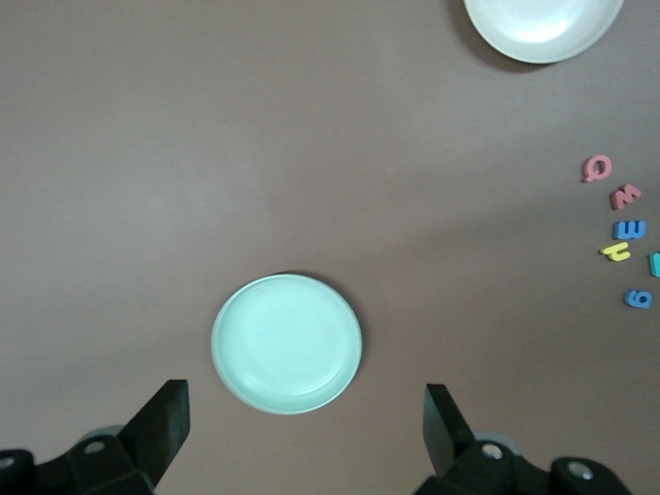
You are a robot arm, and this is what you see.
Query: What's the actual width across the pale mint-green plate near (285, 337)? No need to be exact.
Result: 20 centimetres
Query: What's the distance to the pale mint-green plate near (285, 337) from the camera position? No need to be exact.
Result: 56 centimetres
